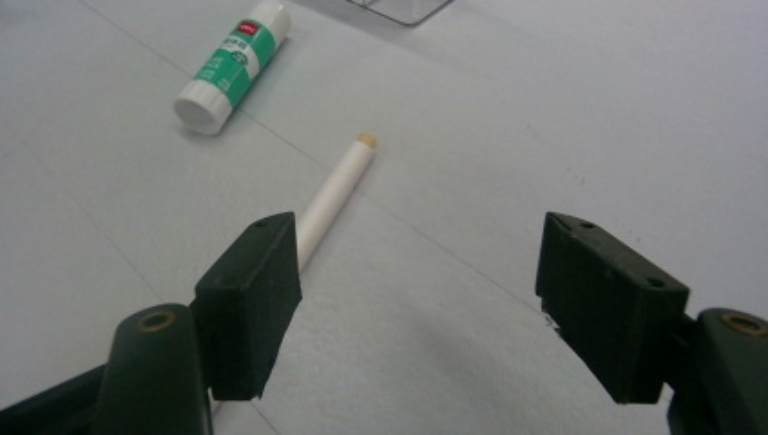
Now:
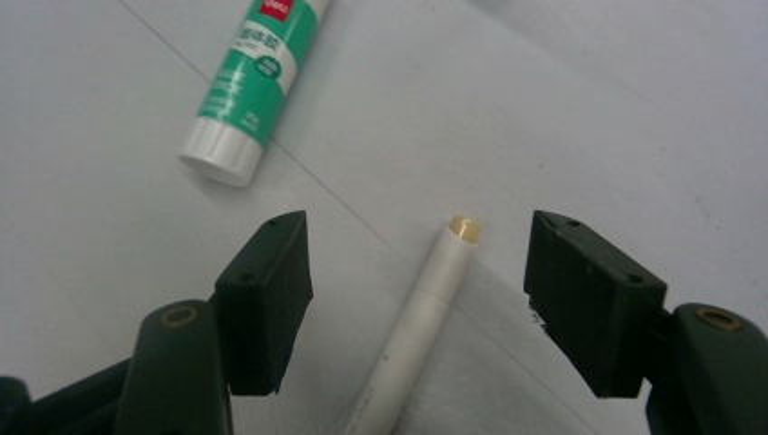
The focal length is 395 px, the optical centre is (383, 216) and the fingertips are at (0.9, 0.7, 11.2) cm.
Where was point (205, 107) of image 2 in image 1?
[196, 75]
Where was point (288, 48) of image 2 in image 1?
[252, 49]
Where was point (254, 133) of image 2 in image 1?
[226, 92]
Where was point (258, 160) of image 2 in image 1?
[227, 116]
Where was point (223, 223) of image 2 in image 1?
[199, 157]
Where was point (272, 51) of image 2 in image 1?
[242, 49]
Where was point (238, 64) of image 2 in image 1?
[220, 54]
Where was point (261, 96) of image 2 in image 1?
[232, 72]
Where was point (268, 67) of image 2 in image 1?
[239, 58]
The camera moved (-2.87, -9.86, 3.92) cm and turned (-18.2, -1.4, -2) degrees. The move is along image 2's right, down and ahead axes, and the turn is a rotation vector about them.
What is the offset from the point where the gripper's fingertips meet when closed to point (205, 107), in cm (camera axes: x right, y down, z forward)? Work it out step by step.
Same point in image 1: (196, 75)
Lens distortion: small
With the camera's turn undone = (196, 75) rotated by (18.2, 1.4, 2) degrees = (181, -96)
Parallax in y = -96 - 107 = -203 px
Pixels from centre = -96 - 216 = -312 px
Depth = (focal length * move down - pixels from centre * move ahead) / parallax = (395 * (-9.86) - (-312) * 3.92) / (-203) = (-3894.7 - (-1223.04)) / (-203) = -2671.66 / (-203) = 13.2 cm
Right of the camera = (x - centre x) * depth / focal length = (205 - 383) * 13.2 / 395 = -5.9 cm
Down from the camera = (y - centre y) * depth / focal length = (107 - 216) * 13.2 / 395 = -3.6 cm
From the fingertips = (right, down, depth) - fingertips = (-5.9, -3.6, 13.2) - (0.9, 0.7, 11.2) = (-6.8, -4.3, 2.0) cm
Is that point where the fingertips would close? no
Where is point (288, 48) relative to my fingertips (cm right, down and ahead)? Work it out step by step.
Same point in image 1: (252, 49)
Lens distortion: small
With the camera's turn undone = (252, 49) rotated by (18.2, 1.4, 2) degrees = (244, -132)
Parallax in y = -132 - 48 = -180 px
Pixels from centre = -132 - 216 = -348 px
Depth = (focal length * move down - pixels from centre * move ahead) / parallax = (395 * (-9.86) - (-348) * 3.92) / (-180) = (-3894.7 - (-1364.16)) / (-180) = -2530.54 / (-180) = 14.1 cm
Right of the camera = (x - centre x) * depth / focal length = (288 - 383) * 14.1 / 395 = -3.4 cm
Down from the camera = (y - centre y) * depth / focal length = (48 - 216) * 14.1 / 395 = -6.0 cm
From the fingertips = (right, down, depth) - fingertips = (-3.4, -6.0, 14.1) - (0.9, 0.7, 11.2) = (-4.3, -6.7, 2.9) cm
Is that point where the fingertips would close? no
